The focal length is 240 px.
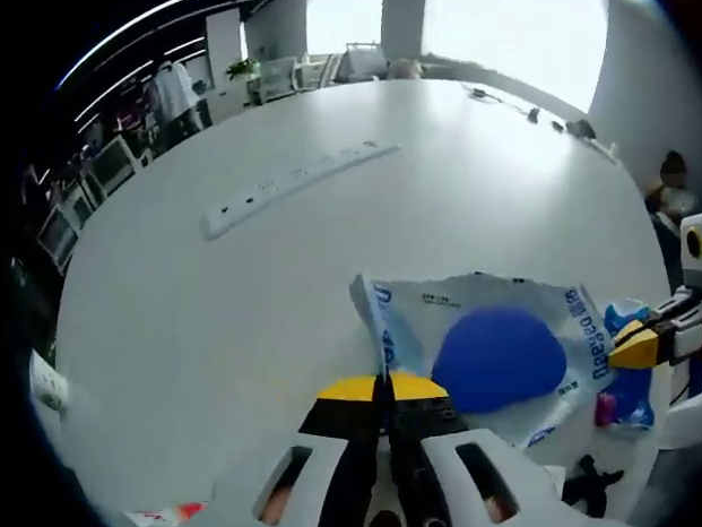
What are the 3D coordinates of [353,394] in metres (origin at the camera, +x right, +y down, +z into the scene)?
(0.000, 0.054, 0.089)

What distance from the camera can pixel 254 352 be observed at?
15.7cm

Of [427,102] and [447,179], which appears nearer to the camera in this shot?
[447,179]

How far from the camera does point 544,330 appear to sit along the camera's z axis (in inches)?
5.12

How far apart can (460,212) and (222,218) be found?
276 millimetres

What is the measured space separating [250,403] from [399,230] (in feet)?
0.634

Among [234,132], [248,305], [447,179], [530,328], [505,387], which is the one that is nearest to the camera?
[505,387]

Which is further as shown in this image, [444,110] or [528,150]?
[444,110]

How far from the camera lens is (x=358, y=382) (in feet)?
0.322

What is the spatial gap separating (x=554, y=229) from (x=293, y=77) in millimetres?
3193

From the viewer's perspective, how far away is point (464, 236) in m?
0.214

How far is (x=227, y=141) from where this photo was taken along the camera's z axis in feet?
1.449

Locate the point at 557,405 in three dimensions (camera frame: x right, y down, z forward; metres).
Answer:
(0.143, 0.100, 0.097)

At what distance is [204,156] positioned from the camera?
0.408 metres

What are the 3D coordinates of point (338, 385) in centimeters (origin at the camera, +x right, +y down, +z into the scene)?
(-0.7, 5.4, 9.7)

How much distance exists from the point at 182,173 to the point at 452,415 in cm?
54.4

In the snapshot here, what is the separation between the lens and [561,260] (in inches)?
7.40

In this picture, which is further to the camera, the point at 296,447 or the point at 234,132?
the point at 234,132

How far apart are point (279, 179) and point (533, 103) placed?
217.0 cm

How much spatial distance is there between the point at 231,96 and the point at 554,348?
3137 millimetres

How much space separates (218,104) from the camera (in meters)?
1.952

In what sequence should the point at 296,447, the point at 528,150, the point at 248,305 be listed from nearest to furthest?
the point at 296,447, the point at 248,305, the point at 528,150

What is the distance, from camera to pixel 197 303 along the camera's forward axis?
18.5 cm
